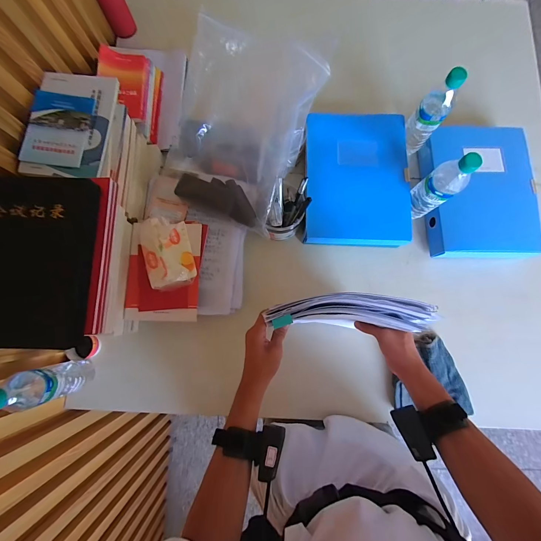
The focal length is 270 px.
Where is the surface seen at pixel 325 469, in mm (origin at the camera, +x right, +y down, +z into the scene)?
(88, 317, 433)

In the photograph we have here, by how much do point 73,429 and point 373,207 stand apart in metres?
0.872

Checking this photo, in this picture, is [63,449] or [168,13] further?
[168,13]

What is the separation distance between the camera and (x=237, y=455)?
0.387 meters

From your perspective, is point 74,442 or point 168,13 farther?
point 168,13

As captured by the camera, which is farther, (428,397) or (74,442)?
(74,442)

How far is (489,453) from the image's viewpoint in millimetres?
346

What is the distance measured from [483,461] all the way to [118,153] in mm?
776

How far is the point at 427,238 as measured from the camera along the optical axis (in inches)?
26.69

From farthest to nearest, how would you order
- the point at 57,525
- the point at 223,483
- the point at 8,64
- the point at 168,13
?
1. the point at 168,13
2. the point at 57,525
3. the point at 8,64
4. the point at 223,483

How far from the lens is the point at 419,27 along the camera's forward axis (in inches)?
32.82

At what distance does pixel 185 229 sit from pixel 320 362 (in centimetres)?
43.1

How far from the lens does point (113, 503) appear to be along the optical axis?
32.24 inches

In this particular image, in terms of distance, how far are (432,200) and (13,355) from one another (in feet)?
2.856

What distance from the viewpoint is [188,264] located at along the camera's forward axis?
566 millimetres

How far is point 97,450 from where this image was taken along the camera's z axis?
0.726 m

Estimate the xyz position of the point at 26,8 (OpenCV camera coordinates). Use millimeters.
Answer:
(-463, -498, 516)

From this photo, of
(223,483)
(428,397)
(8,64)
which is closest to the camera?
(223,483)

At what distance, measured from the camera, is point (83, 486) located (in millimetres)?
685

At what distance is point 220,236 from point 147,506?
1123 mm

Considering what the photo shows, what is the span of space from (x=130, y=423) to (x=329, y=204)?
89.8 cm

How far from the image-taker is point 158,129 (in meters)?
0.711

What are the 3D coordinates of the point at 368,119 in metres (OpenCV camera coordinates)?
(0.236, -0.363, 0.654)
